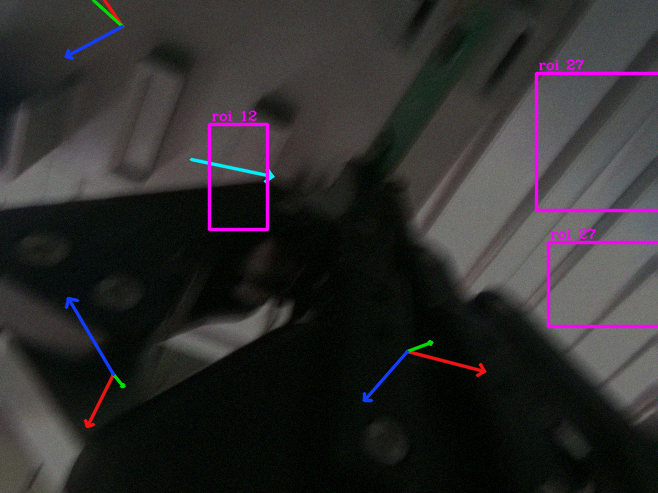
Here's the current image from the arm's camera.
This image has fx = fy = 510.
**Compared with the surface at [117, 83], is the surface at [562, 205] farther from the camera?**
yes

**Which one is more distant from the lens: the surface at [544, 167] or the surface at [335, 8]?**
the surface at [544, 167]

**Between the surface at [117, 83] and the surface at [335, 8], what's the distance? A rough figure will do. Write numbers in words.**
four inches

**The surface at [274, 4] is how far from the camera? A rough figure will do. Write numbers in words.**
eight inches

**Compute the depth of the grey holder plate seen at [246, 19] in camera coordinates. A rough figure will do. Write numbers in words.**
eight inches

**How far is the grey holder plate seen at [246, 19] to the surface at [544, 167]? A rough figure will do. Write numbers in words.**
six inches

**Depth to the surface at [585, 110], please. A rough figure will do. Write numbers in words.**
nine inches

